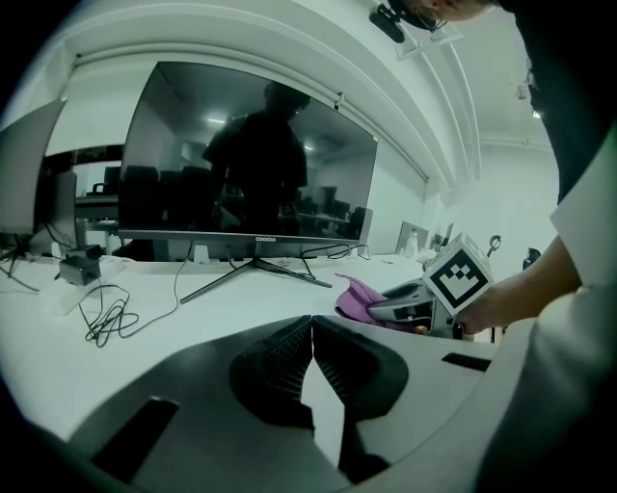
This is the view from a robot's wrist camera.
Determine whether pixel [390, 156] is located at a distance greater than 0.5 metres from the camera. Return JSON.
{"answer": true}
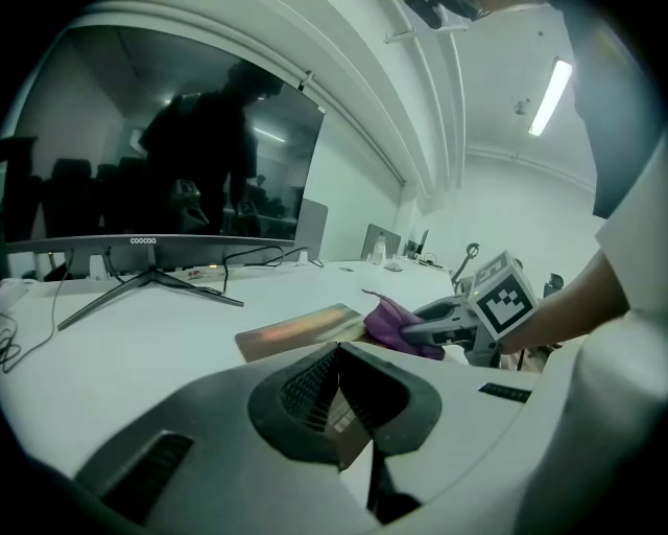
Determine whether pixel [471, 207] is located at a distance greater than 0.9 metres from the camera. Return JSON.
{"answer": true}
